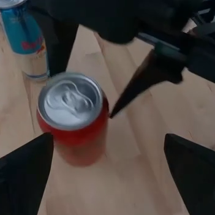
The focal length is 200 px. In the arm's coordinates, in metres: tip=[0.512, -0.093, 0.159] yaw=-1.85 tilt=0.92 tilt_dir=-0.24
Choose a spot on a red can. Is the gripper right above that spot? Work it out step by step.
Red can: pixel (72, 117)
Spot straight below the gripper: (111, 194)
Offset right in the picture: about -0.031 m
Offset up in the picture: about 0.037 m
Picture right, in the arm's axes = (cos(yaw), sin(yaw)) = (cos(-1.85), sin(-1.85)) = (-0.276, -0.961)
Picture up, in the arm's axes = (-sin(yaw), cos(yaw)) = (0.961, -0.276)
Move = offset right * picture right + offset up * picture up = -0.031 * (-0.276, -0.961) + 0.037 * (0.961, -0.276) = (0.044, 0.020) m
Goal = tip + move = (0.512, -0.093) + (0.044, 0.020) = (0.556, -0.073) m
Length of the move = sqrt(0.044^2 + 0.020^2) = 0.048 m
Lined up (within 0.02 m)? 0.048 >= 0.02, so no
